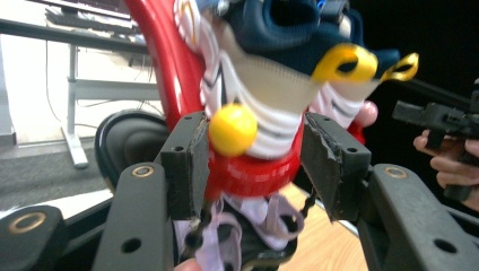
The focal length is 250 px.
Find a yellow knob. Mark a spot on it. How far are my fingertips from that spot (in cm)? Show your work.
Where the fingertips would meet: pixel (261, 149), depth ≈ 11.2 cm
Yellow knob: pixel (234, 129), depth ≈ 14.7 cm
Ahead = object depth - fingertip depth = 14.7 - 11.2 = 3.5 cm
Right of the fingertips ≈ -1.3 cm
Down from the fingertips ≈ -1.0 cm
Total distance = √(ahead² + right² + down²) = √(3.5² + (-1.3)² + (-1.0)²) = 3.9 cm
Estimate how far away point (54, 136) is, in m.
1.560
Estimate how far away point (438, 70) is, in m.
1.138
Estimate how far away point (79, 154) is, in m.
1.452
